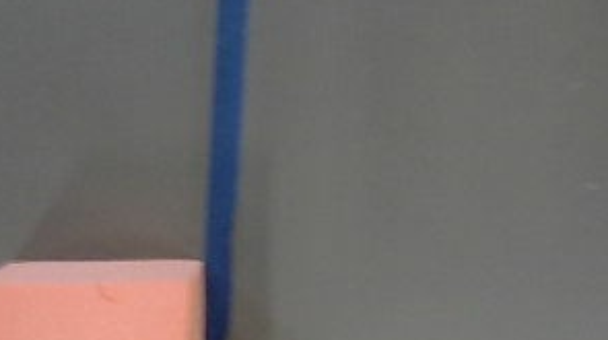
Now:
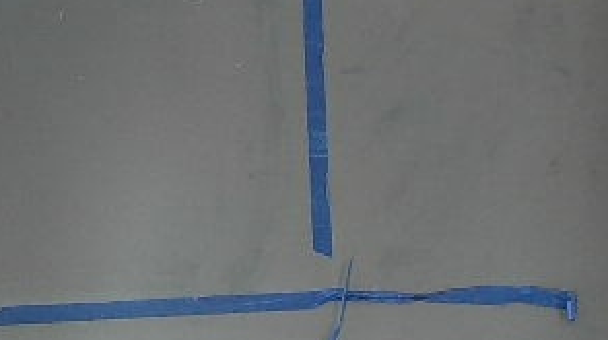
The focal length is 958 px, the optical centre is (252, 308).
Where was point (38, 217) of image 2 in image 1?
out of view
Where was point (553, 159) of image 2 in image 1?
out of view
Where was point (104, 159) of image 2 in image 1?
[602, 311]
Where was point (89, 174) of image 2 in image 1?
[576, 332]
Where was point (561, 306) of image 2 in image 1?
out of view
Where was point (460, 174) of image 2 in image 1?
out of view
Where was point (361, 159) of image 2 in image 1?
out of view
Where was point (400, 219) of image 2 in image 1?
out of view
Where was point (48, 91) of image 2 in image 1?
[533, 199]
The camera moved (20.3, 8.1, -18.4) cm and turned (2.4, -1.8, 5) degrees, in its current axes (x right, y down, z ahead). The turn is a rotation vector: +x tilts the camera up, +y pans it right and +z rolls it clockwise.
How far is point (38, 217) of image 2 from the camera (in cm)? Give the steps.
In image 1: out of view, so can't triangulate
Depth ≈ 49.9 cm
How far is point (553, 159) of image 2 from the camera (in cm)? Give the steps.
In image 1: out of view, so can't triangulate
Depth ≈ 49.9 cm
